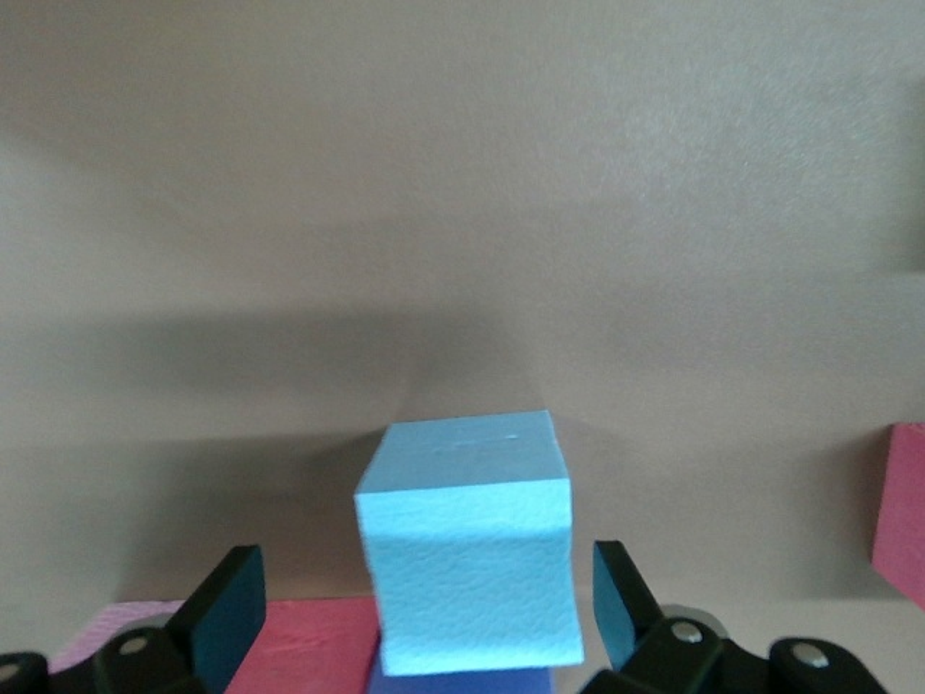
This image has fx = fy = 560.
If I rotate the picture 90 degrees clockwise, is the gripper below or above the red block at (901,527)?
Above.

After the wrist spins the camera half a turn around its viewing axis, where would the light blue block at (464,499) be relative to the red block at (901,527): right or left?
Right.

